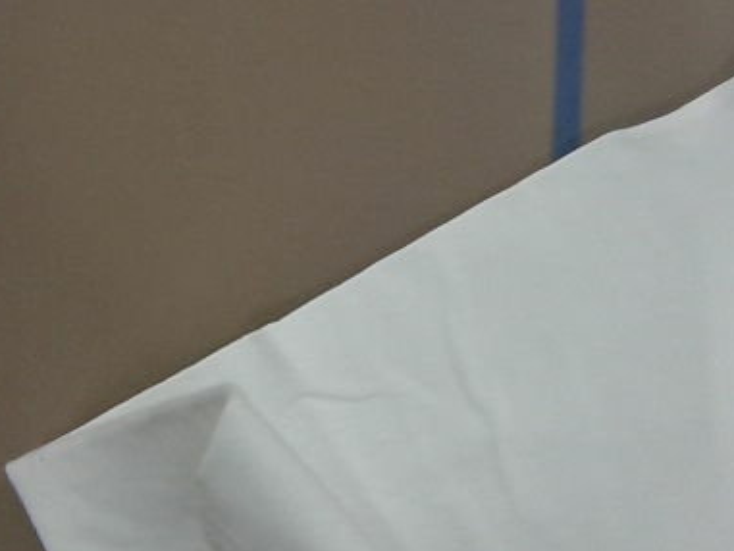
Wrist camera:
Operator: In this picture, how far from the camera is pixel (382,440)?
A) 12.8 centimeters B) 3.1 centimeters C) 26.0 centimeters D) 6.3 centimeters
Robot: C) 26.0 centimeters
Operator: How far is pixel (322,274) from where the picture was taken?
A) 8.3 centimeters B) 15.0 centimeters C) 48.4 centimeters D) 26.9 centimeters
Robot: D) 26.9 centimeters
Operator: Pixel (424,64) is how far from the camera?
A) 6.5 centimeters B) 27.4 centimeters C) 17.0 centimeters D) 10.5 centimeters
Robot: B) 27.4 centimeters
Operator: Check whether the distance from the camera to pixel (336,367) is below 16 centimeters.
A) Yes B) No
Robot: B) No
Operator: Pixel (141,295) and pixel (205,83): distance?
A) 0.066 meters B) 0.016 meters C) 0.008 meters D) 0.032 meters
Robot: A) 0.066 meters
